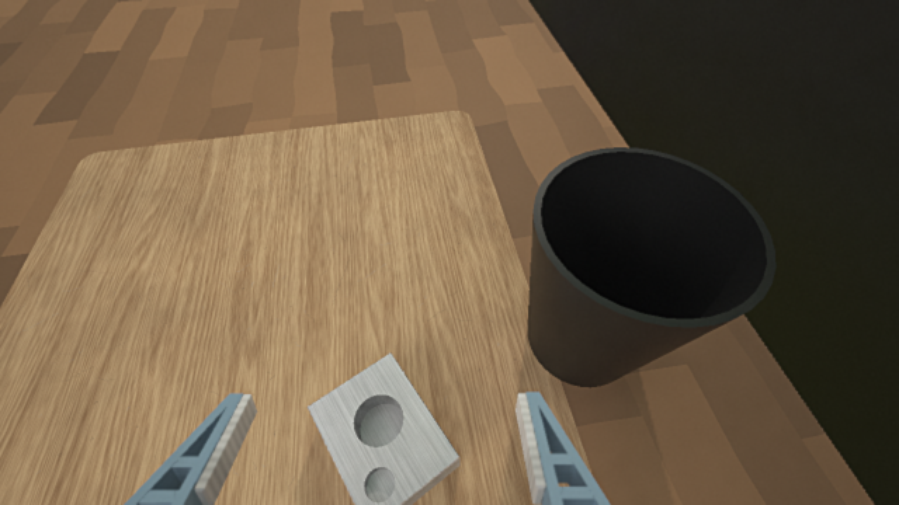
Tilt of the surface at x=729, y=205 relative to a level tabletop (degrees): 82
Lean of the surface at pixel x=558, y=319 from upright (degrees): 7
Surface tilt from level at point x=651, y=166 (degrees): 83
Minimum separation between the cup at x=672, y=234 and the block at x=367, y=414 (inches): 3
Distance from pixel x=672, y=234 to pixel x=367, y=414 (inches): 7
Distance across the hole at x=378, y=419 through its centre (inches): 1
